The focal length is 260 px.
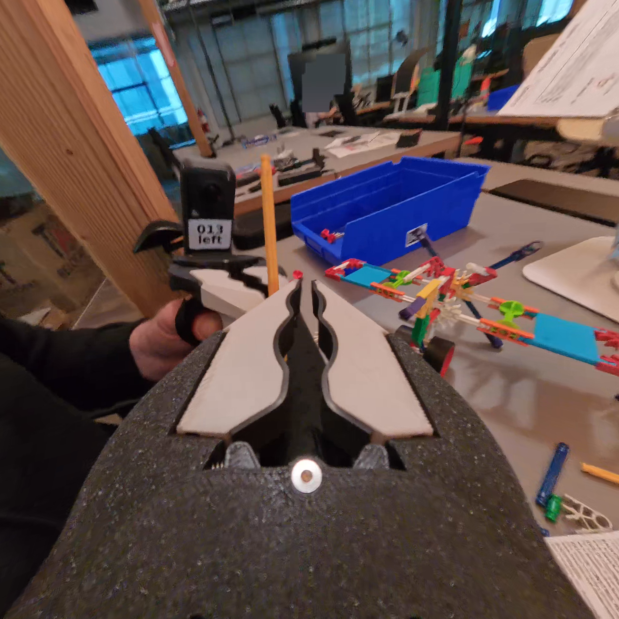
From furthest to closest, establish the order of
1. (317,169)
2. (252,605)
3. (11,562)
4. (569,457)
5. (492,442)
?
(317,169), (569,457), (11,562), (492,442), (252,605)

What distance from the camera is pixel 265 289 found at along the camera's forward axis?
0.583 ft

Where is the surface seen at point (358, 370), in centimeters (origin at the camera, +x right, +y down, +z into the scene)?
(1.5, 1.9, 8.0)

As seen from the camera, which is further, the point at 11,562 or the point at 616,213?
the point at 616,213

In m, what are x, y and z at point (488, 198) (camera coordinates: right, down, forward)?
(0.391, -0.242, 0.566)

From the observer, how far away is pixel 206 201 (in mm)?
227

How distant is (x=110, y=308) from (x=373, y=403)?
279.8cm

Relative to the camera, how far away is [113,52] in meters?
4.334

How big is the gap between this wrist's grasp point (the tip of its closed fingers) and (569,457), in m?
0.244

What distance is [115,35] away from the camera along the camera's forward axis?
4110 millimetres

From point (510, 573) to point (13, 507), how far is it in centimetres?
28.2

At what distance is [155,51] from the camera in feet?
14.438

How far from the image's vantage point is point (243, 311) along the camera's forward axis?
148 millimetres

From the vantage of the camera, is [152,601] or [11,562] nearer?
[152,601]

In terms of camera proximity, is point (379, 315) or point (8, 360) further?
point (379, 315)

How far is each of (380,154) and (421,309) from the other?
30.55 inches

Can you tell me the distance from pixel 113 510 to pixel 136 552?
12mm

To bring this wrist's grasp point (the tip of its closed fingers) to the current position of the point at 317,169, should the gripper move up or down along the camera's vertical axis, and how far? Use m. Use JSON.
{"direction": "up", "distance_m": 0.382}

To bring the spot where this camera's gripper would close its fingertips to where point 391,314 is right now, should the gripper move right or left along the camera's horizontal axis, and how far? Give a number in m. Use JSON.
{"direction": "right", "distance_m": 0.113}

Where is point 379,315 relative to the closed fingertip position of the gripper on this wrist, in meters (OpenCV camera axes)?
(0.097, 0.023, 0.210)

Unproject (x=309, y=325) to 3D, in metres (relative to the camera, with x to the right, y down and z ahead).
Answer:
(0.000, 0.022, 0.374)

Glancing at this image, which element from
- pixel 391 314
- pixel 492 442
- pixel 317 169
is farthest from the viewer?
pixel 317 169

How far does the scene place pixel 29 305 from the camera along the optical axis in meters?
2.165

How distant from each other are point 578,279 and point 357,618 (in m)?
0.458

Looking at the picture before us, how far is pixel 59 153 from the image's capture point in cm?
47.8

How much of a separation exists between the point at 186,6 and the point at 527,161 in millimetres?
5747

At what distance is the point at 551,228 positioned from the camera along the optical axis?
43.6cm
